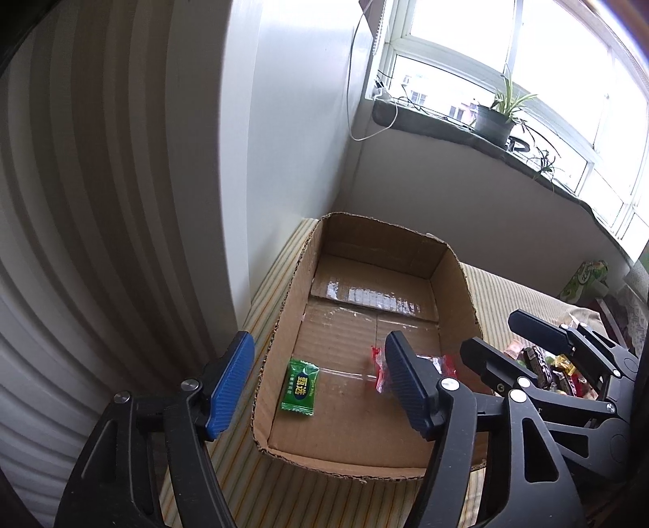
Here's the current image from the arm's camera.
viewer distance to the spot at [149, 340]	264 mm
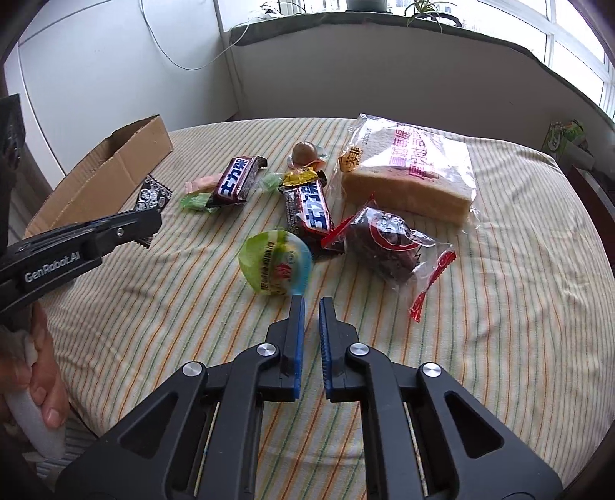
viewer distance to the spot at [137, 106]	360 mm
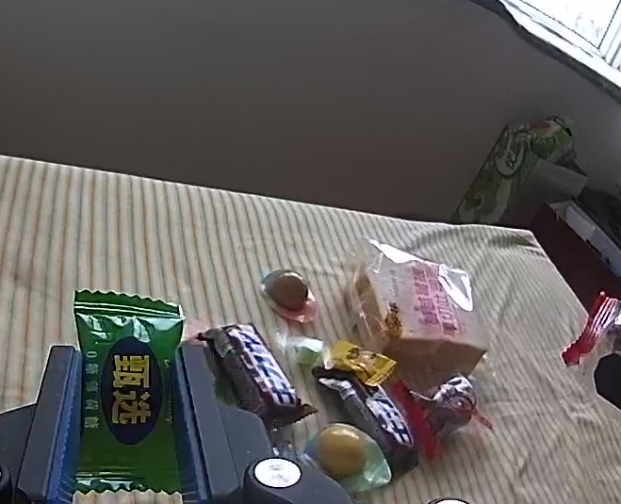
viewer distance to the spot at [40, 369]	268 mm
